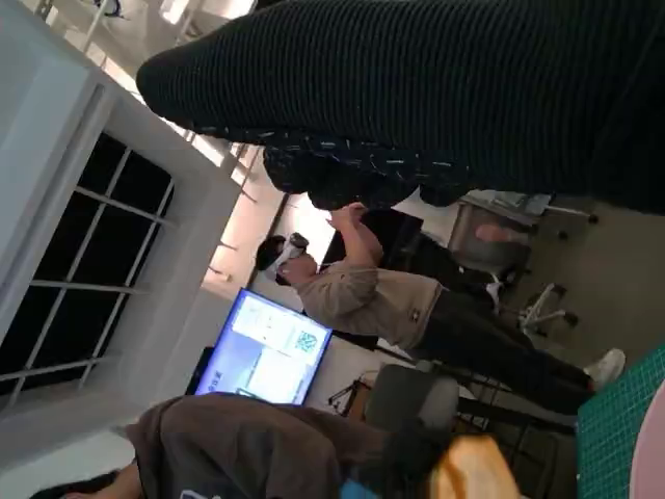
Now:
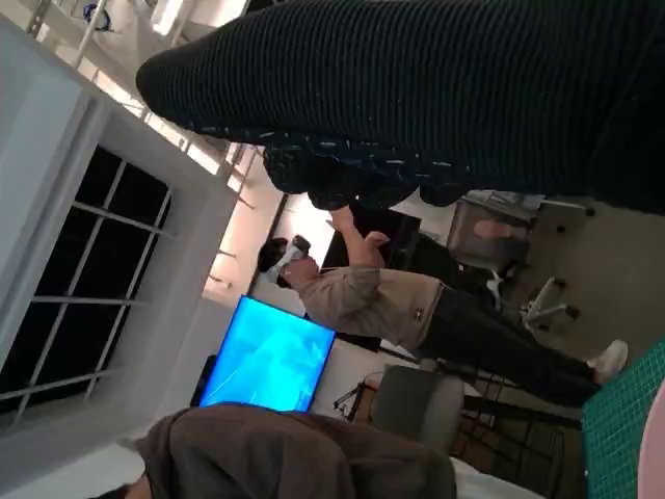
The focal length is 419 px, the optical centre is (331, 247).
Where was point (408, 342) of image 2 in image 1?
[405, 342]
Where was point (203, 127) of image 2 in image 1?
on the gripper
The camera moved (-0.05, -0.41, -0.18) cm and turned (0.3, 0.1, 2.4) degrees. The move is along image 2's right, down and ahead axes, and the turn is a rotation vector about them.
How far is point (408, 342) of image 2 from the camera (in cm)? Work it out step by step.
Match in image 1: (405, 342)
Lens distortion: small
With the camera's turn undone = (405, 342) rotated by (-0.3, -0.1, -2.4) degrees = (408, 341)
Parallax in y = 341 - 342 = -1 px, too small to triangulate
Depth by eye: about 140.7 cm
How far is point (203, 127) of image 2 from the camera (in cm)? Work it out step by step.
Match in image 1: it moves with the camera, so can't triangulate
Depth by eye: about 8.9 cm
